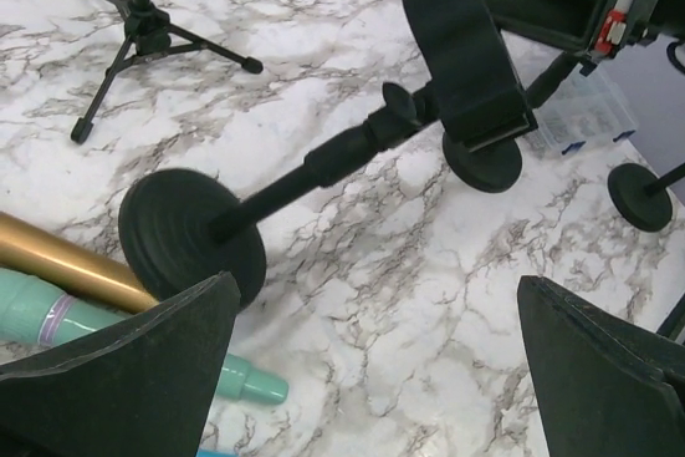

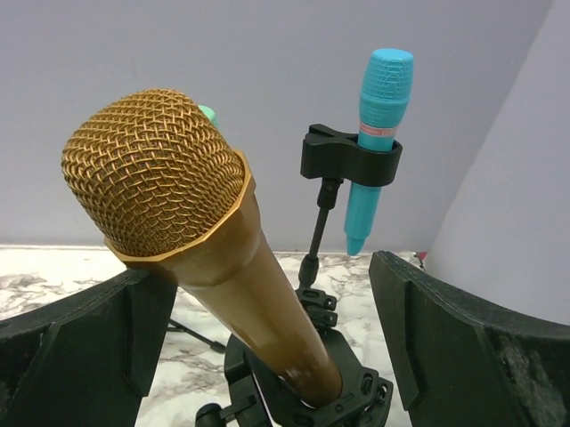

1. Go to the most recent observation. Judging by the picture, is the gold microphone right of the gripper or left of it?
left
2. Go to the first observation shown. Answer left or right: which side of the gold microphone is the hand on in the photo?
right
